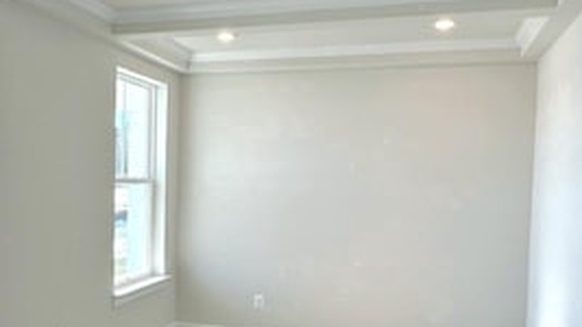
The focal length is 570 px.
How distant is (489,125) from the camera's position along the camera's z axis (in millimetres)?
4425

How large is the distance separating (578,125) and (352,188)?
1924 mm

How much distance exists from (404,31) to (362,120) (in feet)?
2.84

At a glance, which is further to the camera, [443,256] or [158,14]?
[443,256]

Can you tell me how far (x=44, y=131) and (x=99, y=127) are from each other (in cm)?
55

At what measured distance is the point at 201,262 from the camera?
4.97 metres

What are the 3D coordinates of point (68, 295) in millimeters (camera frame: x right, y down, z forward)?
(-1382, 817, 3357)

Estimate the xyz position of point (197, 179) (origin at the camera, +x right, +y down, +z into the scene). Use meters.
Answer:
(-0.85, 0.16, 5.01)

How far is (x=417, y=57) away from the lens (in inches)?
175

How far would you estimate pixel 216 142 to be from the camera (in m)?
4.96

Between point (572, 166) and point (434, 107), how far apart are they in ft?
4.90

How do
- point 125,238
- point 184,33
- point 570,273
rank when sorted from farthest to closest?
1. point 125,238
2. point 184,33
3. point 570,273

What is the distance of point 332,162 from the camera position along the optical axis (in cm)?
470

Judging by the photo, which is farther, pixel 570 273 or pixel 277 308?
pixel 277 308

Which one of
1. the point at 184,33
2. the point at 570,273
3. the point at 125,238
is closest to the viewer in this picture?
the point at 570,273

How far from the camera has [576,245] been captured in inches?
117

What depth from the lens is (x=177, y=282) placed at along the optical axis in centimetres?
499

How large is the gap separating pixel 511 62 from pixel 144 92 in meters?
2.83

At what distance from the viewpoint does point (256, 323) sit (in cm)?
484

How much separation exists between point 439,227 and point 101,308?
259 centimetres

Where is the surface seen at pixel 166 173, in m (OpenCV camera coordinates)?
(-1.08, 0.09, 4.81)

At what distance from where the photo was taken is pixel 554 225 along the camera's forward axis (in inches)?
138

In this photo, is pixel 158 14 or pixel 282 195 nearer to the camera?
pixel 158 14
